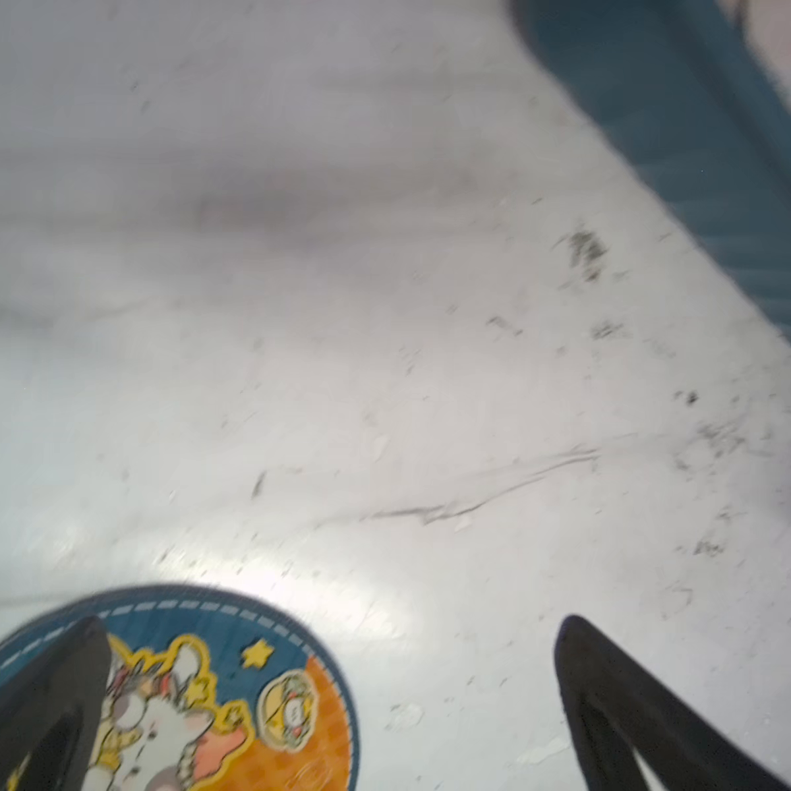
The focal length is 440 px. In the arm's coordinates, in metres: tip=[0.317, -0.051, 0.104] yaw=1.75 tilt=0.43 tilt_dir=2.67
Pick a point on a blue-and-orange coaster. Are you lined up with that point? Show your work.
Blue-and-orange coaster: pixel (227, 706)
Where the gripper would land: (284, 496)
Gap right in the picture ~ -0.024 m
Gap up in the picture ~ -0.083 m
Picture right, in the arm's axes = (cos(yaw), sin(yaw)) = (cos(1.75), sin(1.75)) = (-0.178, 0.984)
Picture up, in the arm's axes = (-sin(yaw), cos(yaw)) = (-0.984, -0.178)
Move = gap right * picture right + gap up * picture up = -0.024 * (-0.178, 0.984) + (-0.083) * (-0.984, -0.178) = (0.086, -0.009) m
Goal = tip + move = (0.317, -0.051) + (0.086, -0.009) = (0.403, -0.060) m
Distance to move = sqrt(0.086**2 + (-0.009)**2) = 0.086 m
Lined up (within 0.02 m)? 0.086 >= 0.02, so no
